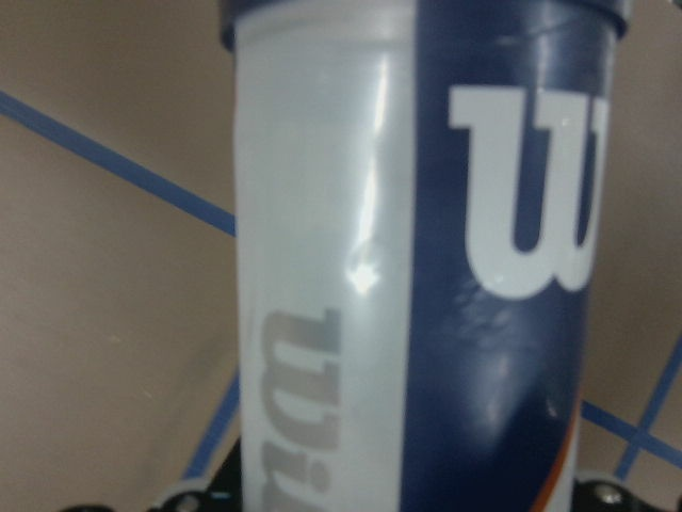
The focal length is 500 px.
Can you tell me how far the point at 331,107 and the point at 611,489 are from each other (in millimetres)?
97

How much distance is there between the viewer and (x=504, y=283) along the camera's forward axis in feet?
0.264

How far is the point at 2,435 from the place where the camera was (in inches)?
9.60

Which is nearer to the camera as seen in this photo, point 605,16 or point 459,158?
point 459,158

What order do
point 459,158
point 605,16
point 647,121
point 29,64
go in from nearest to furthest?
point 459,158
point 605,16
point 29,64
point 647,121

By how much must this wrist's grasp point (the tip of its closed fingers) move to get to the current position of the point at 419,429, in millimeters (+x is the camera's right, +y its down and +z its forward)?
(1, -29, -79)

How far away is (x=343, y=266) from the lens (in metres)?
0.079

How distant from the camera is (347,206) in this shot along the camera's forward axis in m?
0.077

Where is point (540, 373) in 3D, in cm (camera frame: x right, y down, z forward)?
(3.5, 2.0, 8.7)

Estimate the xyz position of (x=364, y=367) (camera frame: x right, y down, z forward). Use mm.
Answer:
(4, 18, 81)

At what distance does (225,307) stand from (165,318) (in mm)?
30

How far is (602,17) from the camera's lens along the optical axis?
142 millimetres

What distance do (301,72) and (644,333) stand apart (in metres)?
0.301

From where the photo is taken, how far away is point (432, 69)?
7.2cm

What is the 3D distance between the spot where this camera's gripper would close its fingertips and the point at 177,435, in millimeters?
142

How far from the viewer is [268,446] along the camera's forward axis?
9.1 cm

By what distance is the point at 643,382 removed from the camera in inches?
11.86

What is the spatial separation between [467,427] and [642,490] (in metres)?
0.301

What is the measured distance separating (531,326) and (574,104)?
3.8 centimetres

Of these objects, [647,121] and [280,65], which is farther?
[647,121]

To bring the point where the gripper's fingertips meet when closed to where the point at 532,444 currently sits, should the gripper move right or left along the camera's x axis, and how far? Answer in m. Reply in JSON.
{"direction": "right", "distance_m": 0.023}

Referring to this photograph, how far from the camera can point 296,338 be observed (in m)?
0.083

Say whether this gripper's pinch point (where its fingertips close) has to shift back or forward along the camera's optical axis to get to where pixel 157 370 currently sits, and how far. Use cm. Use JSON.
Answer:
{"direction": "forward", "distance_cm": 9.4}

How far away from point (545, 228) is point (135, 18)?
238 mm

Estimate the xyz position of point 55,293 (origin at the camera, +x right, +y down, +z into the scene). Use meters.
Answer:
(-0.141, 0.018, 0.244)

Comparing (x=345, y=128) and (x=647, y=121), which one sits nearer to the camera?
(x=345, y=128)

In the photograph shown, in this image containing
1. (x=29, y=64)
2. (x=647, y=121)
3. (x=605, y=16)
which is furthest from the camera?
(x=647, y=121)
